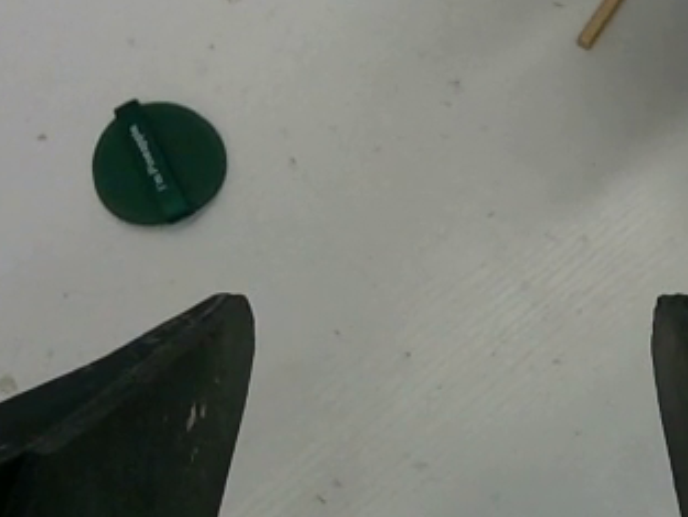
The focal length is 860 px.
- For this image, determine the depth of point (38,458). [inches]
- roughly 3.4 inches
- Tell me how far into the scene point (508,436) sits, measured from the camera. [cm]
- roughly 31.6 centimeters
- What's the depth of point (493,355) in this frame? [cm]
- roughly 32.4 centimeters
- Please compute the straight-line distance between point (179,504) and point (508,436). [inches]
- roughly 8.4 inches
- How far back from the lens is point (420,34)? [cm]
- roughly 36.2 centimeters
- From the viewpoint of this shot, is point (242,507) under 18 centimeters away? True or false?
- false
